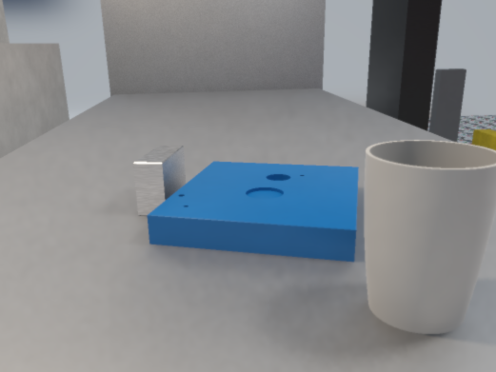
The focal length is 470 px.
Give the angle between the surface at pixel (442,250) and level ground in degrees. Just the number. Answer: 85
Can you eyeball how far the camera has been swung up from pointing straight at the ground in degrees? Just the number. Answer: 73
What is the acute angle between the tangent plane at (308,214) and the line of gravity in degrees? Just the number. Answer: 90
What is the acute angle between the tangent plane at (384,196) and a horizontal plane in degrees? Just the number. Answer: 88
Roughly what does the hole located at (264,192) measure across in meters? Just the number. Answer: 0.033
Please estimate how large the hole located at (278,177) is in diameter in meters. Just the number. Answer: 0.024
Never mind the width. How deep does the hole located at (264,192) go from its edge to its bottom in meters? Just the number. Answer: 0.003
